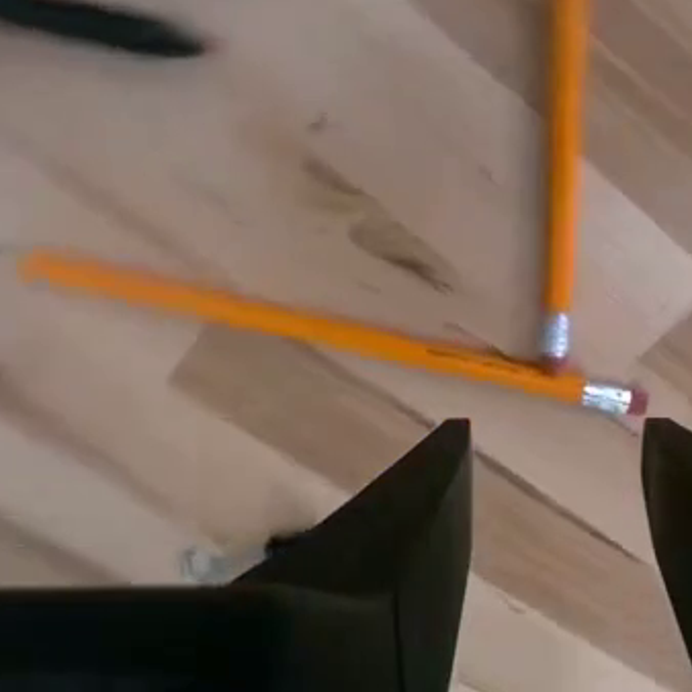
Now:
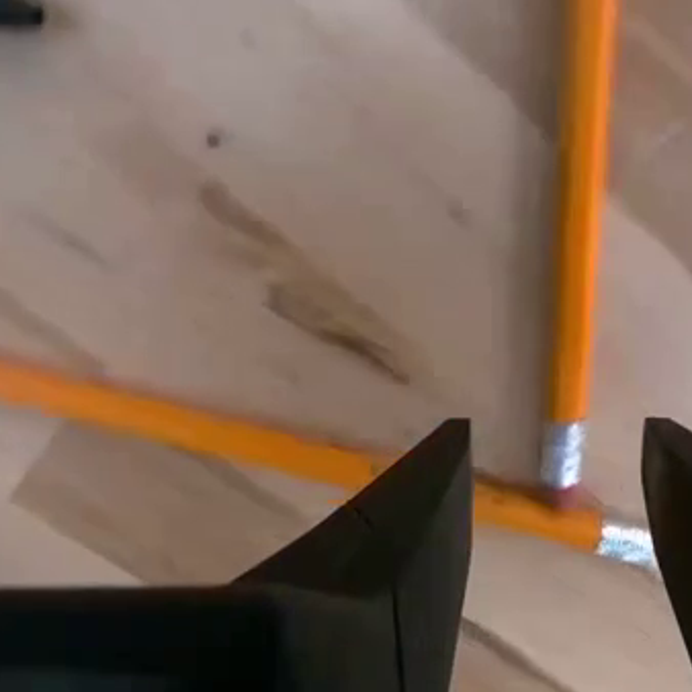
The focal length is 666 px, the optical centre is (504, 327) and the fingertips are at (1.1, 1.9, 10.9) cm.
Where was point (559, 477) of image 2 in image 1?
[553, 349]
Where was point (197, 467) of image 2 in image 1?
[302, 354]
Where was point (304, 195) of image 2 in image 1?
[376, 162]
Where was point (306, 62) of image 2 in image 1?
[376, 70]
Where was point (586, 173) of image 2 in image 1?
[566, 142]
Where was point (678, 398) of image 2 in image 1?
[635, 294]
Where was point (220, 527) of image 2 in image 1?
[318, 397]
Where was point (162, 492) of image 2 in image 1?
[277, 373]
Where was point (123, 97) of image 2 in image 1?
[253, 97]
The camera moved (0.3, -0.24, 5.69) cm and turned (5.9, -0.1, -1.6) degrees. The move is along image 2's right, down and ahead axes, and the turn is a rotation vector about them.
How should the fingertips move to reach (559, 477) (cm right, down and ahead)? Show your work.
Same point in image 1: (553, 349)
Lens distortion: small
Without the rotation = (553, 349) rotated by (-5.9, 0.1, 1.6) degrees = (553, 420)
Parallax in y = 420 − 477 = -57 px
Pixels from centre = 420 − 327 = 93 px
Depth = (focal length × move down − pixels from centre × move ahead) / parallax = (666 × (-0.24) − 93 × 5.69) / (-57) = (-159.84 − 529.17) / (-57) = -689.01 / (-57) = 12.1 cm
Right of the camera = (x − centre x) × depth / focal length = (559 − 504) × 12.1 / 666 = 1.0 cm
Down from the camera = (y − centre y) × depth / focal length = (477 − 327) × 12.1 / 666 = 2.7 cm
From the fingertips = (right, down, depth) − fingertips = (1.0, 2.7, 12.1) − (1.1, 1.9, 10.9) = (-0.1, 0.8, 1.2) cm
Between the fingers? maybe
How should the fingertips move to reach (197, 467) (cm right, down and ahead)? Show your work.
Same point in image 1: (302, 354)
Lens distortion: small
Without the rotation = (302, 354) rotated by (-5.9, 0.1, 1.6) degrees = (300, 417)
Parallax in x = 300 − 197 = 103 px
Pixels from centre = 300 − 504 = -204 px
Depth = (focal length × move right − pixels from centre × move ahead) / parallax = (666 × 0.3 − (-204) × 5.69) / 103 = (199.8 − (-1160.76)) / 103 = 1360.56 / 103 = 13.2 cm
Right of the camera = (x − centre x) × depth / focal length = (197 − 504) × 13.2 / 666 = -6.1 cm
Down from the camera = (y − centre y) × depth / focal length = (467 − 327) × 13.2 / 666 = 2.8 cm
From the fingertips = (right, down, depth) − fingertips = (-6.1, 2.8, 13.2) − (1.1, 1.9, 10.9) = (-7.2, 0.9, 2.3) cm
Between the fingers? no
